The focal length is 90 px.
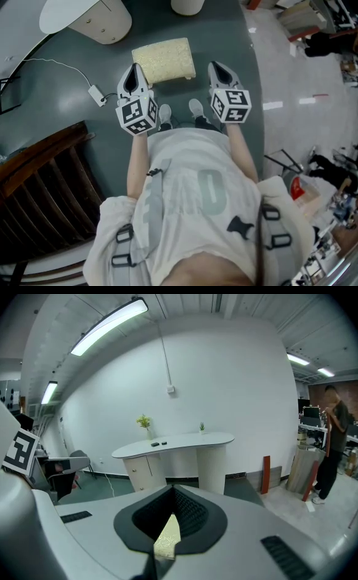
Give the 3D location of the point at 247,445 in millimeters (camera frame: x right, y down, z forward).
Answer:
(959, 115, 1128)

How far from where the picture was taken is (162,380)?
43.70 inches

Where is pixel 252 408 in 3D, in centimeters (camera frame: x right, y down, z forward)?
(97.5, -37.6, 102.5)

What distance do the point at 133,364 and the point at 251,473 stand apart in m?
2.438

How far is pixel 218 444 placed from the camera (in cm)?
66.6

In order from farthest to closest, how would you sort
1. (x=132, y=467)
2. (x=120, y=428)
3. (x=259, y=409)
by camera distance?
(x=120, y=428)
(x=259, y=409)
(x=132, y=467)

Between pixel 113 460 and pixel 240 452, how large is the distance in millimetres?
2153

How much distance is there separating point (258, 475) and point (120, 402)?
2.401m

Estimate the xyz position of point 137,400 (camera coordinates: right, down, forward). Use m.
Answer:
(-0.587, -0.533, 1.211)

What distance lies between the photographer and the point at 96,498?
1.045 m

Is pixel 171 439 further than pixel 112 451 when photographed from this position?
No

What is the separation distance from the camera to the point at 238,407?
41.42 inches

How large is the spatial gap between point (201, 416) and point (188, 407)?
0.642 ft

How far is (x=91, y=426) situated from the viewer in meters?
1.455

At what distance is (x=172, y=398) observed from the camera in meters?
1.146

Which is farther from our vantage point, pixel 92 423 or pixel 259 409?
pixel 92 423

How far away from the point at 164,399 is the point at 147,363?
2.022ft

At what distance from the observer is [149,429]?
1.183 m

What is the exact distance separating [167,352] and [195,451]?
4.676 ft

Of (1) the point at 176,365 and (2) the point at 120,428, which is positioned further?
(2) the point at 120,428

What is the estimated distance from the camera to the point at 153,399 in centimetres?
118.1

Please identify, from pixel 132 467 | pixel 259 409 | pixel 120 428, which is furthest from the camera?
pixel 120 428

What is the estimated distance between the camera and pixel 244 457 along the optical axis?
1.164 metres
